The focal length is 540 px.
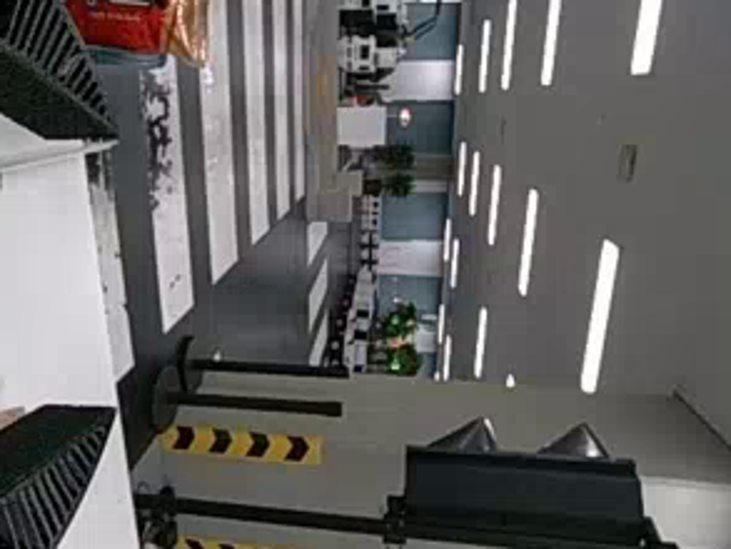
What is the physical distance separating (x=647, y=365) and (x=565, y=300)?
165.5cm

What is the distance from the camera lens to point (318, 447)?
2.543 metres

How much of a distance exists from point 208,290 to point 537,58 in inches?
200.98

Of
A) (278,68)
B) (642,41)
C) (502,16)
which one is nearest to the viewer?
(642,41)

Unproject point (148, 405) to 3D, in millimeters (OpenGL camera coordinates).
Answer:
(-1014, -613, -2431)

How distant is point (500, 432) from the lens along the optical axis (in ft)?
9.031

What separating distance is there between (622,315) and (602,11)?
2.512m

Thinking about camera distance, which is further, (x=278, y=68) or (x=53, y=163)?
(x=278, y=68)

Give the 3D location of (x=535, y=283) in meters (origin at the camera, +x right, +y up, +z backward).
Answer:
(1.852, -0.096, -6.214)

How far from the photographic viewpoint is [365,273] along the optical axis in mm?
14106

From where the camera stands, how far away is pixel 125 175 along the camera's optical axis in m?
2.124

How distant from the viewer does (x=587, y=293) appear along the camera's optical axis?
15.128 feet

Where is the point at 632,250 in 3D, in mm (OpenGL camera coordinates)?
(1772, 159, -3821)

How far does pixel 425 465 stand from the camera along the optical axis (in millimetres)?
1794

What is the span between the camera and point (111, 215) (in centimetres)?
201.8

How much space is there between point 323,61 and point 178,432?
562.5 centimetres

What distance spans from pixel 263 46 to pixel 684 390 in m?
3.677

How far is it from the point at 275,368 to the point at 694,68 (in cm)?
281.3

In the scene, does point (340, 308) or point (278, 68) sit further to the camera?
point (340, 308)

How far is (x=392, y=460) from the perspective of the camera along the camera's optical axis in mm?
2535

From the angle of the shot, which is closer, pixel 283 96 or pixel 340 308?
pixel 283 96

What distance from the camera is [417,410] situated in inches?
114.83

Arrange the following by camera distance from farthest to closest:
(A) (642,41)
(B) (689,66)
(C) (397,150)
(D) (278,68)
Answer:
(C) (397,150), (D) (278,68), (A) (642,41), (B) (689,66)
